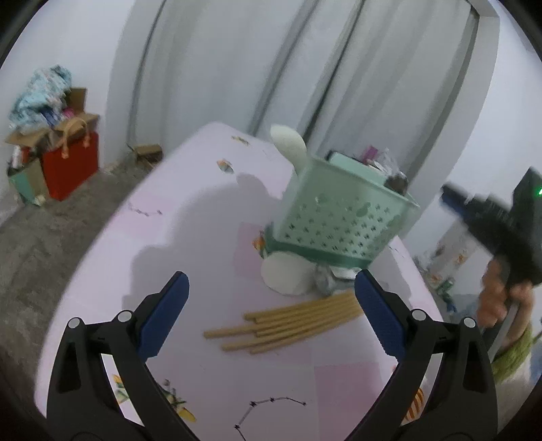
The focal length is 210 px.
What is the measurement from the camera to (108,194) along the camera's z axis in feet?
2.581

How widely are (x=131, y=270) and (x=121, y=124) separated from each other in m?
1.221

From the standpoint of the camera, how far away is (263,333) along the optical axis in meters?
0.175

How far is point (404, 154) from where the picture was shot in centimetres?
134.9

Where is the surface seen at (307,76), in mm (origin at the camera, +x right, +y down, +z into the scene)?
(177, -703, 871)

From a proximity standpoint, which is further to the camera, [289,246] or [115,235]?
[289,246]

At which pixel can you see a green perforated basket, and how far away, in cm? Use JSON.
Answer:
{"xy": [342, 217], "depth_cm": 24.5}

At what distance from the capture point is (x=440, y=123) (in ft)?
3.621

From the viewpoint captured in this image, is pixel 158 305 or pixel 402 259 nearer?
pixel 158 305

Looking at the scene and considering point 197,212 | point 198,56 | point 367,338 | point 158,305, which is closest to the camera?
point 158,305

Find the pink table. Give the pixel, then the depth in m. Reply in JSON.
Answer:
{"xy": [190, 217], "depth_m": 0.266}

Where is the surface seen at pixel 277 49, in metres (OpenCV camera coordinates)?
(0.026, -0.827, 0.797)

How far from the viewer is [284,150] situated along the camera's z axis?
23.5 cm

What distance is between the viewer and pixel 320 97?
3.311 feet

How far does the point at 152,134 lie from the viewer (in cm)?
108.2

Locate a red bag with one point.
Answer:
(68,169)

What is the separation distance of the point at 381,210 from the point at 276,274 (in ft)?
0.508

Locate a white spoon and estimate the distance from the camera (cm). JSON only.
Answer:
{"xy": [290, 142], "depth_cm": 23.9}

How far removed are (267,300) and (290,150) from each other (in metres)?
0.173

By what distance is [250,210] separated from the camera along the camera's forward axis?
12.96 inches

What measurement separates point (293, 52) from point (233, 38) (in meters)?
0.312
